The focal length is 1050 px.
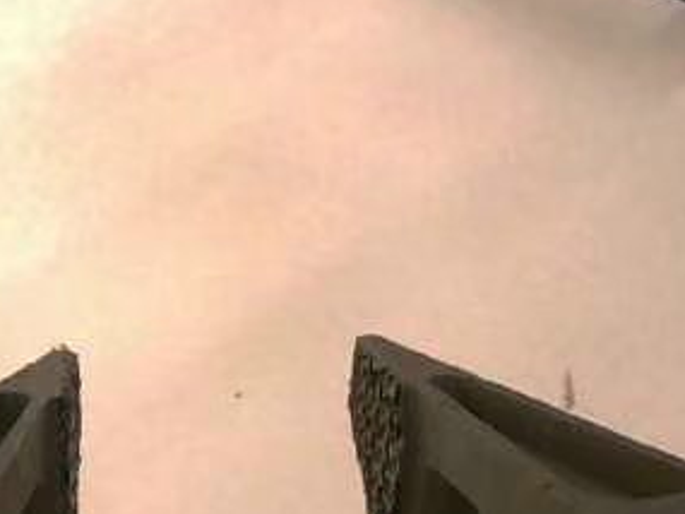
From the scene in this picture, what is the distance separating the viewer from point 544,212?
33.8 cm

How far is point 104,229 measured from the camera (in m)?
0.321

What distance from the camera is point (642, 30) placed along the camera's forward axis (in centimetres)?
33.1

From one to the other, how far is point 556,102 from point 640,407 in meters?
0.101

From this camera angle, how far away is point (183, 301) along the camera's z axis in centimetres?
32.9

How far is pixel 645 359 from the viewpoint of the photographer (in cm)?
35.1

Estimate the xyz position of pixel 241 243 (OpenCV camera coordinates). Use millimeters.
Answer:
(-32, -4, 328)

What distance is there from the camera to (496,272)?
13.36 inches

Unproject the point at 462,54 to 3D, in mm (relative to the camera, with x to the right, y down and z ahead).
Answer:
(35, -62, 325)

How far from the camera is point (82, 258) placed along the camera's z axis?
322mm

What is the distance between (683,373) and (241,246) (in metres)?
0.145

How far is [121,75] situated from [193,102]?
0.078ft

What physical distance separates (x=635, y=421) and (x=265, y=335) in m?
0.121

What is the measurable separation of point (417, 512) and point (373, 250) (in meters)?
0.212

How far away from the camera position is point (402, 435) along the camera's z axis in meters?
0.121

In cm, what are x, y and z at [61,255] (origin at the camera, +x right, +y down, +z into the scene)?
(-8.9, 0.0, 32.1)

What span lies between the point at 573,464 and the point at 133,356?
0.245m

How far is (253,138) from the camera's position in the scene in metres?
0.322
